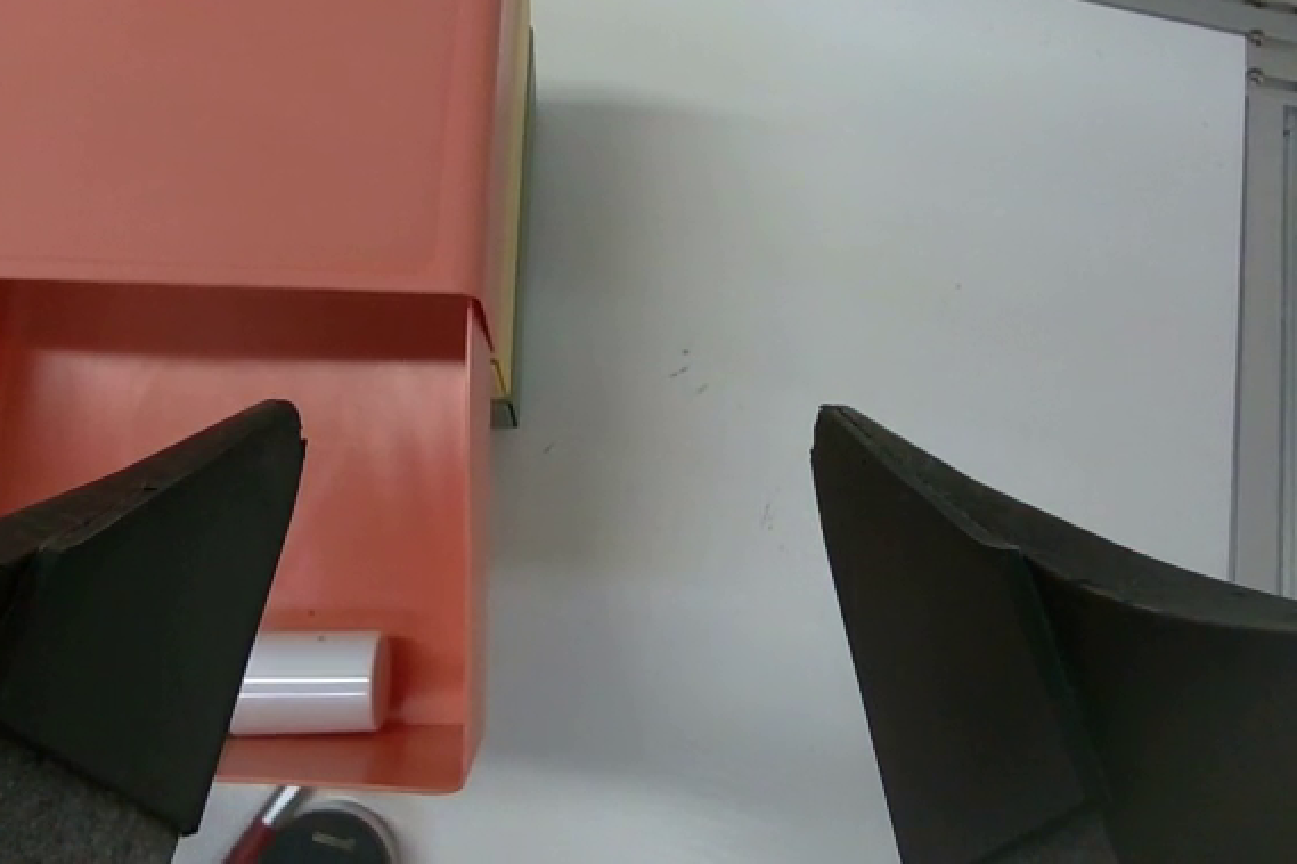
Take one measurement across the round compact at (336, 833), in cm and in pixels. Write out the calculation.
Physical size ≈ 4.8 cm
Endpoints: (276, 833), (388, 833)
Size in the image = 388 − 276 = 112 px
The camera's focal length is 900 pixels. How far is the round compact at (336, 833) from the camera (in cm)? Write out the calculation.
Depth = focal length × physical size ÷ size in the image = 900 × 4.8 ÷ 112 = 38.6 cm
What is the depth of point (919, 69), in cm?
54.1
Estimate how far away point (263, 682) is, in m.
0.273
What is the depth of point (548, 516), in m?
0.456
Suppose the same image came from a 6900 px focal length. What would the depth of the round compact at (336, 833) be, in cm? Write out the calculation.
Depth = focal length × physical size ÷ size in the image = 6900 × 4.8 ÷ 112 = 295.7 cm
